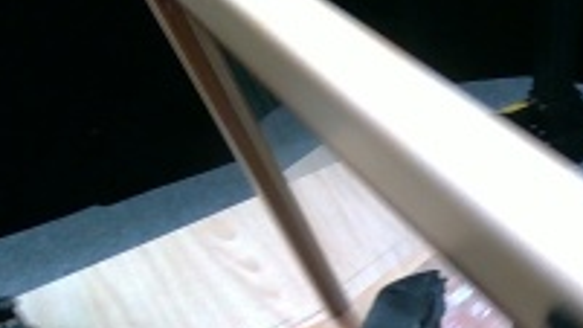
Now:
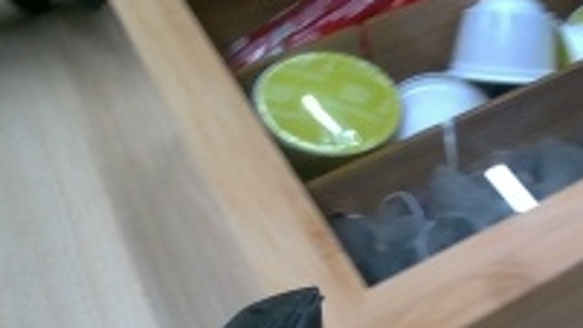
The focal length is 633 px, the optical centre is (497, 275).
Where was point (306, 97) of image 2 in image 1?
out of view
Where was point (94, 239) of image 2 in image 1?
out of view
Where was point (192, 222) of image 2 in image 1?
out of view
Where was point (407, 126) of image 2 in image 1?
out of view
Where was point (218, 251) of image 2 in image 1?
out of view
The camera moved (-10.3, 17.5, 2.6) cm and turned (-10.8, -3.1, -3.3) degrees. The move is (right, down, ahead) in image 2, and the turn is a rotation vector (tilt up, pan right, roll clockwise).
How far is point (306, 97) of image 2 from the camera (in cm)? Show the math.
In image 1: out of view, so can't triangulate
Depth by eye ≈ 23.3 cm
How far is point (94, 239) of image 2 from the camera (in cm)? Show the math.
In image 1: out of view, so can't triangulate
Depth by eye ≈ 28.9 cm
